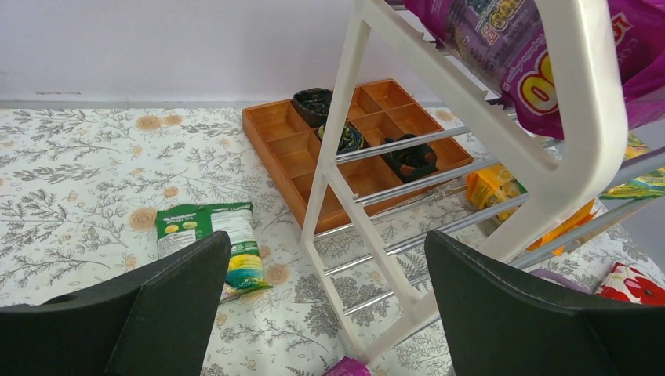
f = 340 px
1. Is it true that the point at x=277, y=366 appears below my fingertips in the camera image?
Yes.
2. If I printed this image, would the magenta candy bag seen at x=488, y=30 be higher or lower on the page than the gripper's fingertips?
The magenta candy bag seen at x=488, y=30 is higher in the image.
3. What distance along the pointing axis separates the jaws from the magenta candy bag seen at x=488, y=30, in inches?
The magenta candy bag seen at x=488, y=30: 3.4in.
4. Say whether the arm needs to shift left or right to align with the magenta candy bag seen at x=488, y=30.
Should be right.
